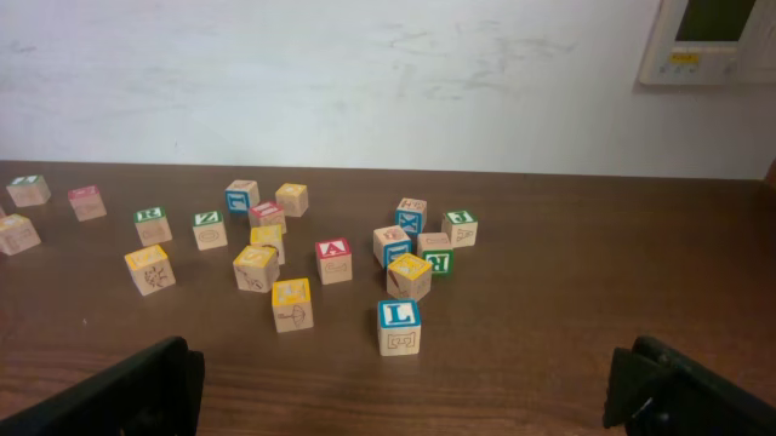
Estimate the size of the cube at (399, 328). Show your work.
Physical span ≈ 4.2 cm
Edges: (398, 301), (400, 355)
Span in the image = √((400 − 398)² + (355 − 301)²) = 54 px
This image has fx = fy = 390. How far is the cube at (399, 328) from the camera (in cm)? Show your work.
Distance from the camera = focal length × physical span ÷ span in the image = 390 × 4.2 ÷ 54 = 30.3 cm
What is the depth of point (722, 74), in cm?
52.9
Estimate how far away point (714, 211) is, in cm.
52.5
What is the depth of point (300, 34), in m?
0.534
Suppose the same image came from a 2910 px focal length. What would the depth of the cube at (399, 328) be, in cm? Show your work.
Distance from the camera = focal length × physical span ÷ span in the image = 2910 × 4.2 ÷ 54 = 226.3 cm
